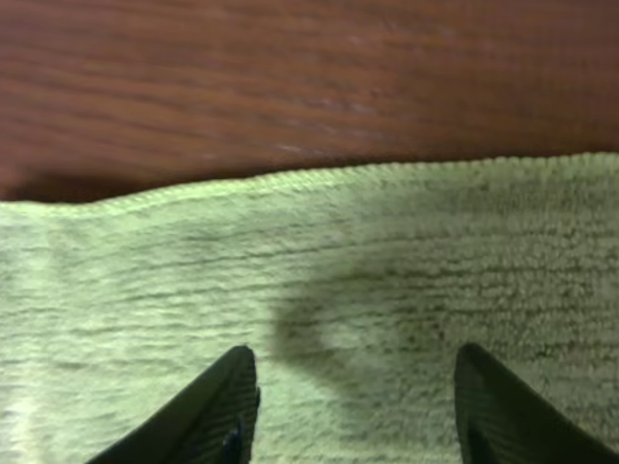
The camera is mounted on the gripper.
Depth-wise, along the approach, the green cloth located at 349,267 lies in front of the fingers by 0.025 m.
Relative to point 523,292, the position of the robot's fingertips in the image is lower.
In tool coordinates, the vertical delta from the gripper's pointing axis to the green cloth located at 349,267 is 0.012 m up.
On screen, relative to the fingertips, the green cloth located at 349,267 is higher.
